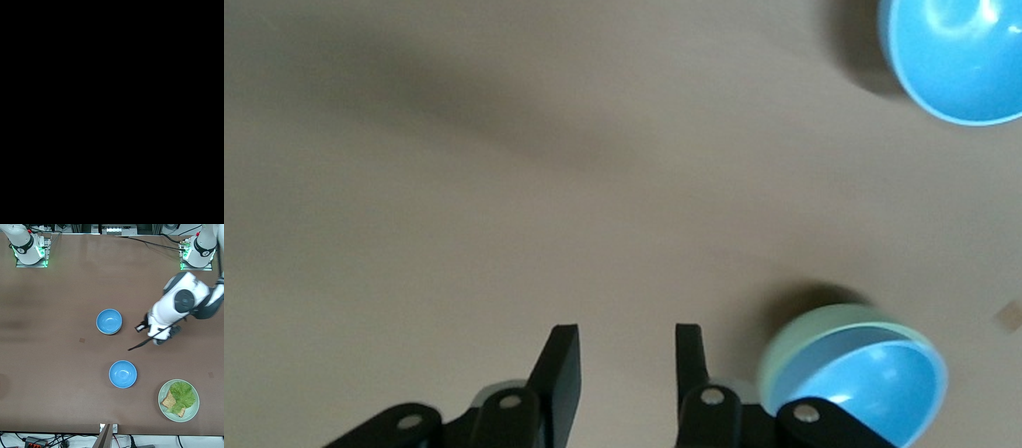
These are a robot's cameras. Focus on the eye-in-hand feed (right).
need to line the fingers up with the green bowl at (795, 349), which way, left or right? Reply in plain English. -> Relative to my fingers, the green bowl at (795, 349) is on my right.
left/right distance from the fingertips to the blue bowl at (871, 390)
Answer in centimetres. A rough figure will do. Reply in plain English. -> The left/right gap between the gripper fingers and the blue bowl at (871, 390) measures 17 cm to the right.
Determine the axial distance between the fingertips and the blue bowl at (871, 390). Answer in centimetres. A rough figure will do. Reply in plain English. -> Counting only the direction the gripper points, the blue bowl at (871, 390) is ahead of the jaw tips by 24 cm.
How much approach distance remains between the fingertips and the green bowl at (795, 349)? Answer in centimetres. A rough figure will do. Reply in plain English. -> Projected onto the approach axis, the distance from the fingertips to the green bowl at (795, 349) comes to 21 cm.
